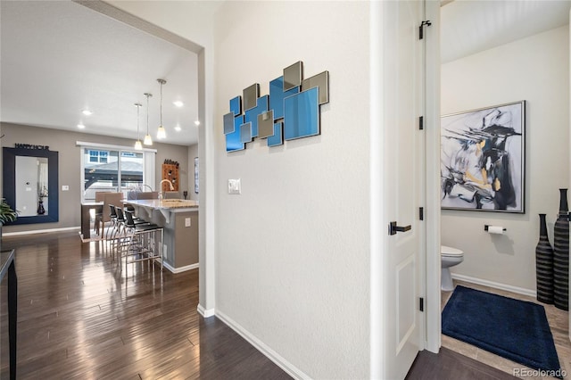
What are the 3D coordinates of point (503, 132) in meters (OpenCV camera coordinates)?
(2.41, -0.63, 2.70)

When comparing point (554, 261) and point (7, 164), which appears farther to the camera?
point (7, 164)

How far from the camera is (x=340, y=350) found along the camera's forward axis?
1.31 m

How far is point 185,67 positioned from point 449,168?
3699 mm

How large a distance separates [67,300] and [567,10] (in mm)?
5567

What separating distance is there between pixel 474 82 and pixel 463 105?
0.89ft

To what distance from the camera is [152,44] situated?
2.78 m

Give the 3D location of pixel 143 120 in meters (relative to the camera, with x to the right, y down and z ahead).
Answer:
(-3.39, -1.65, 5.83)

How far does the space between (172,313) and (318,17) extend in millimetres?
2679

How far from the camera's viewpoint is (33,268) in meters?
3.59

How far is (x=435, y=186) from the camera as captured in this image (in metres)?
1.76

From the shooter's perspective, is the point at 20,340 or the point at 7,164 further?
the point at 7,164

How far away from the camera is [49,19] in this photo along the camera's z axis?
2344 millimetres

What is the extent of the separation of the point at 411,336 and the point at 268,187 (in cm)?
136

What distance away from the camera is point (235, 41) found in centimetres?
202

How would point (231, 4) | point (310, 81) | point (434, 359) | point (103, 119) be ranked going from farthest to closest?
point (103, 119)
point (231, 4)
point (434, 359)
point (310, 81)

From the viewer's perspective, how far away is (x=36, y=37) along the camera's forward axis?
2.62 meters

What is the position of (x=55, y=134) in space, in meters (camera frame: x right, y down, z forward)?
(-6.12, -1.49, 6.52)

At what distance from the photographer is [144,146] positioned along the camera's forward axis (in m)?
8.00

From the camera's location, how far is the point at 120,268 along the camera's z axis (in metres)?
3.58

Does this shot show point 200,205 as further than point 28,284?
No

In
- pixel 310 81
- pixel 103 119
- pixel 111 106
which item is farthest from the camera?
pixel 103 119

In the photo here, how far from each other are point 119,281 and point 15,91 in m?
3.74
